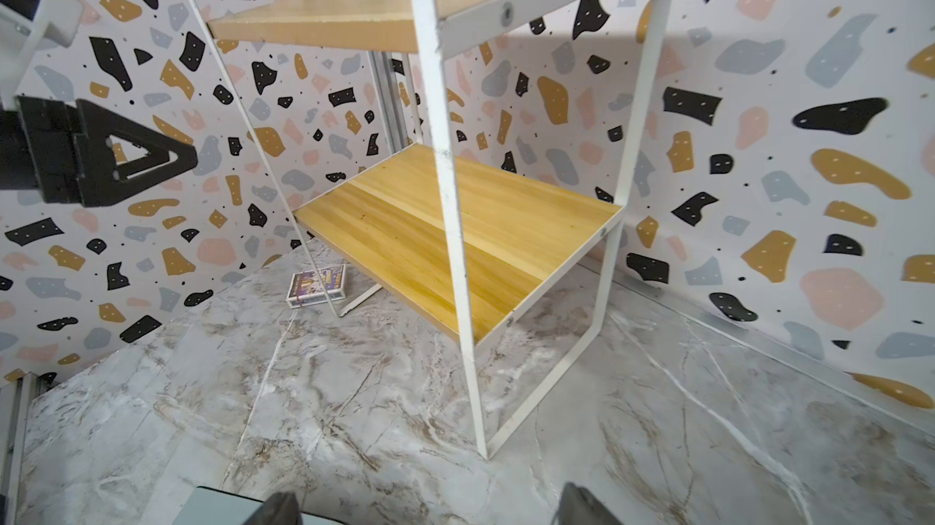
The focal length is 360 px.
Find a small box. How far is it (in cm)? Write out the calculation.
Pixel: (306, 286)
Endpoints: (288, 291), (345, 281)
Apparent span = sqrt((345 - 288)^2 + (291 - 281)^2) = 58 px
True span: about 9.1 cm
Depth = focal length * true span / apparent span = 360 * 9.1 / 58 = 56.5 cm
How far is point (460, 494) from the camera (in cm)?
33.9
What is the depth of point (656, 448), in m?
0.336
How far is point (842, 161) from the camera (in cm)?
30.2
